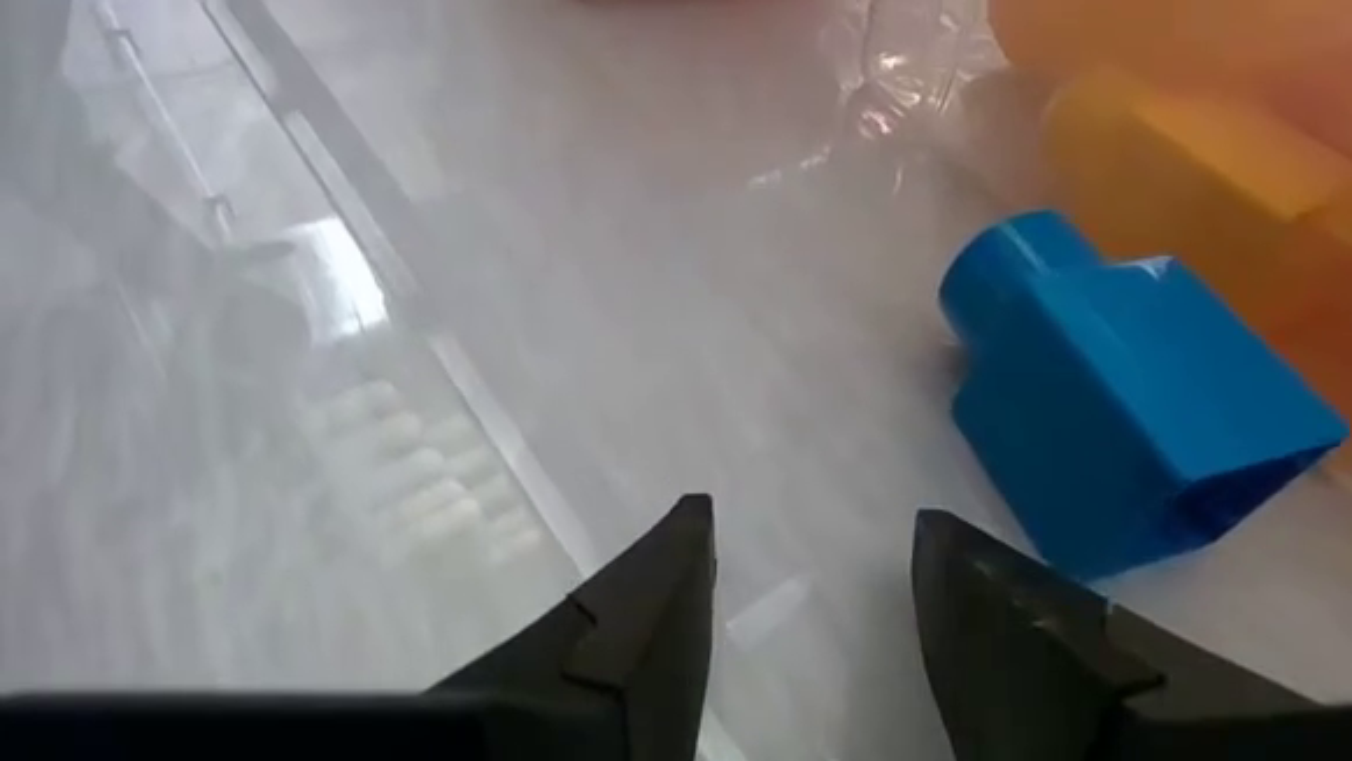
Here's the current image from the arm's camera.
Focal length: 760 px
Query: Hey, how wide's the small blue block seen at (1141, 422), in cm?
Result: 6.0
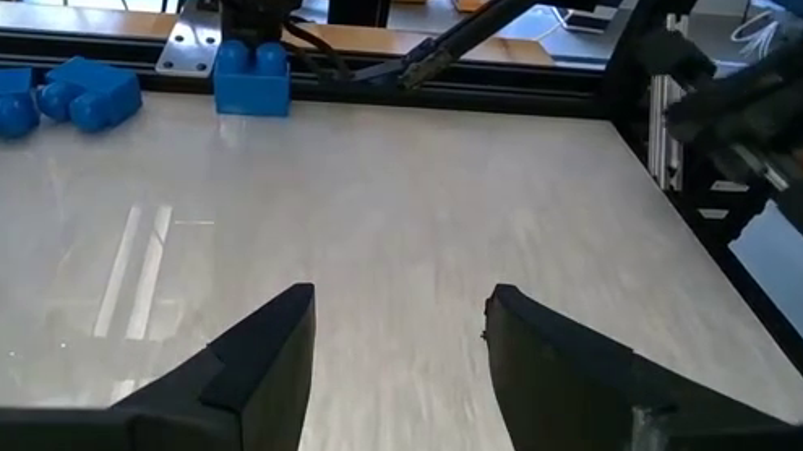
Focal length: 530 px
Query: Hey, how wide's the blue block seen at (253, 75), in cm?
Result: 6.2
